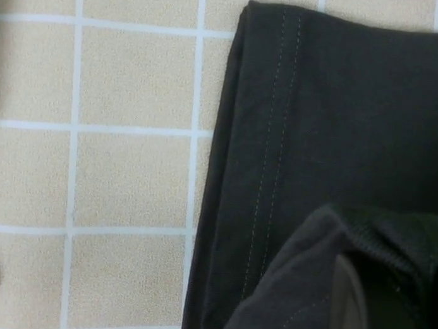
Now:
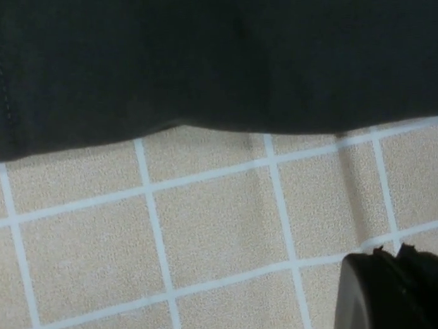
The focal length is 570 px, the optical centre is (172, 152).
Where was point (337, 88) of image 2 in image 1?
out of view
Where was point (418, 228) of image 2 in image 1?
out of view
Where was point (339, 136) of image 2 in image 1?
out of view
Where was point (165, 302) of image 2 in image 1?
out of view
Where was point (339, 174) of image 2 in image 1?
out of view
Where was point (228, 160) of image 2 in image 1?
out of view
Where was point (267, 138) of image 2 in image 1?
out of view
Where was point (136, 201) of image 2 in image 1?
out of view
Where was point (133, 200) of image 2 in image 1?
out of view
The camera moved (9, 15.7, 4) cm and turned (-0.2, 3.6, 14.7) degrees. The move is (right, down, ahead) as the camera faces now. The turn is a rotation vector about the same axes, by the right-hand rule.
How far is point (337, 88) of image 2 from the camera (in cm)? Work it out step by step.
Match in image 1: out of view, so can't triangulate
Depth by eye ≈ 21.0 cm
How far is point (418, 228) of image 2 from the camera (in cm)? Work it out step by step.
Match in image 1: out of view, so can't triangulate
Depth by eye ≈ 22.1 cm
